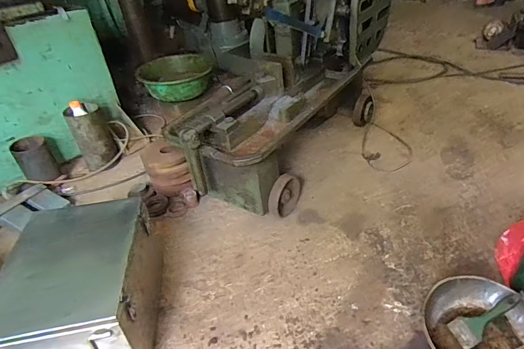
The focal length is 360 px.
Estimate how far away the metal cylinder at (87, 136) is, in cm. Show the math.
Endpoints: (75, 101), (105, 165)
Actual size ≈ 24.8 cm
Size in the image = √((105 − 75)² + (165 − 101)²) = 71 px
Distance = focal length × actual size ÷ size in the image = 360 × 24.8 ÷ 71 = 125.7 cm
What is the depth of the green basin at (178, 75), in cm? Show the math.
Endpoints: (136, 77), (212, 69)
Actual size ≈ 34.7 cm
Size in the image = √((212 − 136)² + (77 − 69)²) = 76 px
Distance = focal length × actual size ÷ size in the image = 360 × 34.7 ÷ 76 = 164.4 cm
